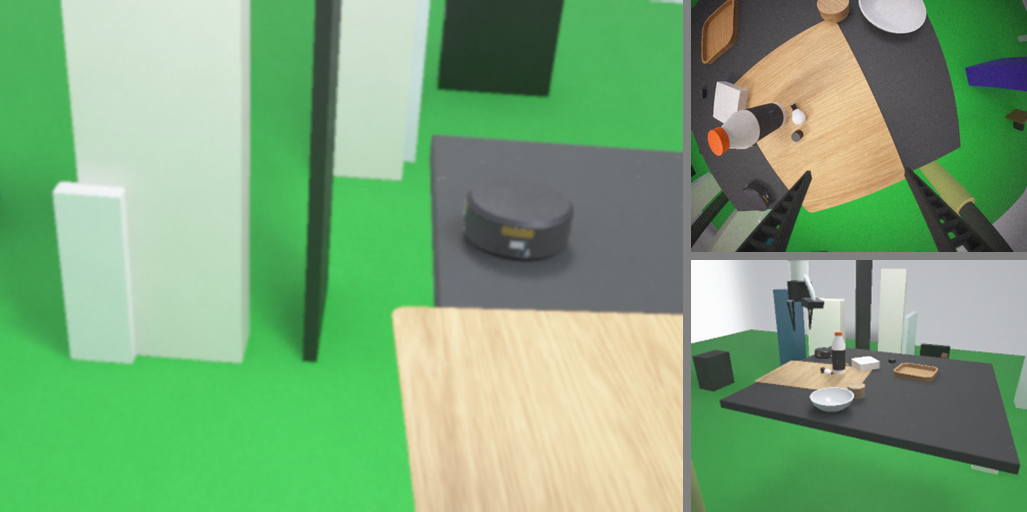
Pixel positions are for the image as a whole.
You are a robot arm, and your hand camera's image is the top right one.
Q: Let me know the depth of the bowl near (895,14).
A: 21.4cm
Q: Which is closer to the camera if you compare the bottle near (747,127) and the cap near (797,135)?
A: the bottle
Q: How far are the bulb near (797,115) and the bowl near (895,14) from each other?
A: 26.5cm
